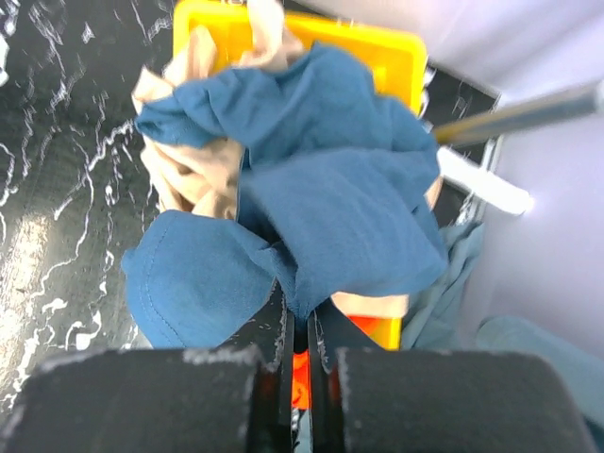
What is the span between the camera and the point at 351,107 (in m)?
0.266

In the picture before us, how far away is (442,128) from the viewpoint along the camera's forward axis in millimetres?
399

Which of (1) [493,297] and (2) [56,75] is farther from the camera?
(1) [493,297]

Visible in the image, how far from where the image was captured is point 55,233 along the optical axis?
15.12 inches

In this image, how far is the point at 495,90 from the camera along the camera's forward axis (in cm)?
52.2

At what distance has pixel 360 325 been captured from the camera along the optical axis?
42.1 cm

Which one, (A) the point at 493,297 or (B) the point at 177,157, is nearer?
(B) the point at 177,157

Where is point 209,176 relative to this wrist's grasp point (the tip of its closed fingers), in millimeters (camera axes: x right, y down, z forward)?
(-72, -62, 136)

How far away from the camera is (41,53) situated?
14.69 inches

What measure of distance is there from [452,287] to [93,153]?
1.510ft

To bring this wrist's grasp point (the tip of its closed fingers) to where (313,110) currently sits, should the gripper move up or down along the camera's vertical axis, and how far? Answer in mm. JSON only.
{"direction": "up", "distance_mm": 105}

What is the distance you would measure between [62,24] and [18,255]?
243mm

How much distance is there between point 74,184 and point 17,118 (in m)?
0.082

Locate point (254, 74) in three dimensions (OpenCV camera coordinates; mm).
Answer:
(-39, -119, 280)

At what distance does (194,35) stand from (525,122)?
29.5 cm

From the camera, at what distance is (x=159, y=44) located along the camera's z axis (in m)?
0.402

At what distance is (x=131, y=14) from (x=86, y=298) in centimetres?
31.0

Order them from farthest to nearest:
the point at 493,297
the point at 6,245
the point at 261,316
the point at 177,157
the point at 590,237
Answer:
the point at 493,297
the point at 590,237
the point at 6,245
the point at 177,157
the point at 261,316

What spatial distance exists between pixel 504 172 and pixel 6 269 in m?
0.645

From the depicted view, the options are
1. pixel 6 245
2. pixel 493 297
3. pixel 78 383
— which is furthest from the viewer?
pixel 493 297

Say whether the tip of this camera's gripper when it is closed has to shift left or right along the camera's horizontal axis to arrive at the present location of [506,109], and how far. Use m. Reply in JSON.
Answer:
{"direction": "right", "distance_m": 0.178}

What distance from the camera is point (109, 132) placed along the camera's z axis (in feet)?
1.291

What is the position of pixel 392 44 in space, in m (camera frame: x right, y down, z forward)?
(0.088, -0.189, 0.374)

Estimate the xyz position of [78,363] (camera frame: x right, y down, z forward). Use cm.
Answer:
(-2.0, 1.2, 3.2)

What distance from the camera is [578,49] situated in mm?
392

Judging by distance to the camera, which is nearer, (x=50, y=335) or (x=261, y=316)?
(x=261, y=316)

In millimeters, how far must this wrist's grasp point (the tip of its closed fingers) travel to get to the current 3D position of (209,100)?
181
